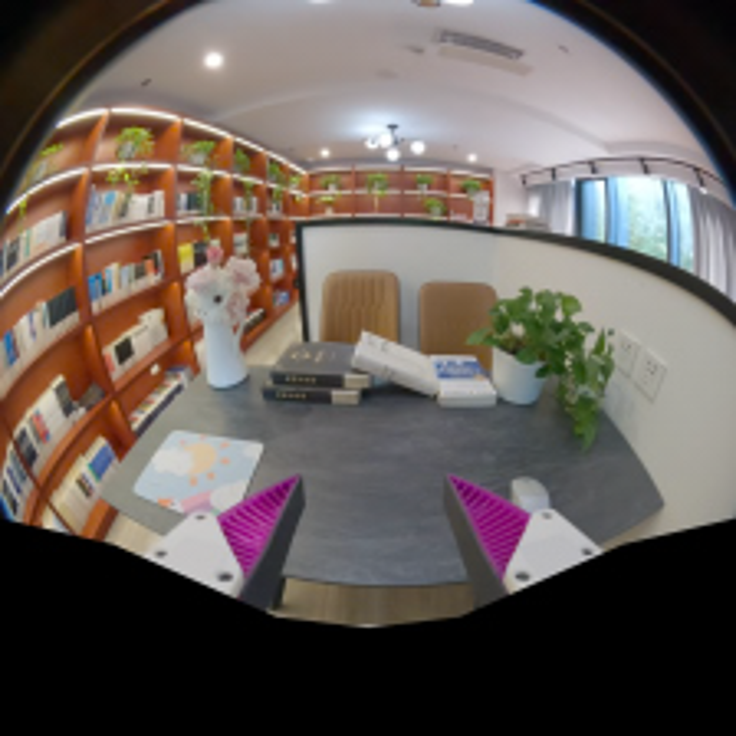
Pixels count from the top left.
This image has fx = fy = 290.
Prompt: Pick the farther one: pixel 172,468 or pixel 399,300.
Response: pixel 399,300

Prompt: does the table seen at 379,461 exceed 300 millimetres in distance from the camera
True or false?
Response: true

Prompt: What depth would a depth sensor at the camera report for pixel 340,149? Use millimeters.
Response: 3182 millimetres

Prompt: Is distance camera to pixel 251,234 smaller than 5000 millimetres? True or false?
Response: true

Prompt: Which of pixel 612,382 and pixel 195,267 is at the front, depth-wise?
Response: pixel 612,382

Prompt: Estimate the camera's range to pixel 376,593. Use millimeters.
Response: 819 millimetres

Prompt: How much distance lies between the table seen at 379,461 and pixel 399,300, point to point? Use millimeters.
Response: 1131 millimetres

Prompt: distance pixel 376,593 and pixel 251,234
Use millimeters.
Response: 3441 millimetres

